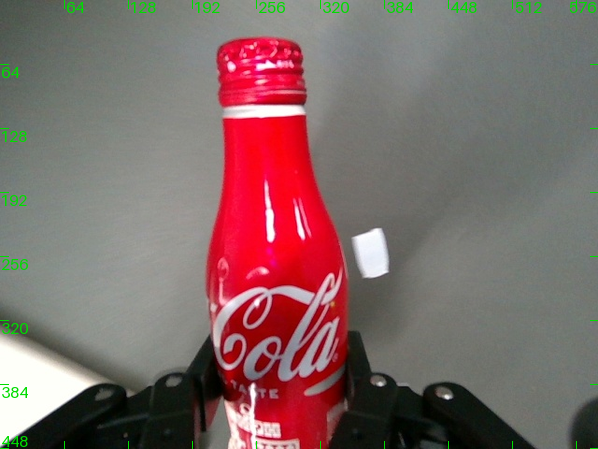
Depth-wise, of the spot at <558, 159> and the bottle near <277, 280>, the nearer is the bottle near <277, 280>.
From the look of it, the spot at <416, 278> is 22.1 centimeters from the camera.
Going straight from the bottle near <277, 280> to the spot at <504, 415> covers 23.2 centimeters.
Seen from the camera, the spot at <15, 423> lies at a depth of 23.8 centimeters.
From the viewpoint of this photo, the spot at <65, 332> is 22.7 centimeters away.
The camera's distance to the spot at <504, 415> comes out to 24.4 centimeters.
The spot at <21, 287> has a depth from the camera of 22.0 centimeters.
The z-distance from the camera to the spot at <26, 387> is 23.3 centimeters.
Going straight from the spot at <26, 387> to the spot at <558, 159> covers 36.0 centimeters.
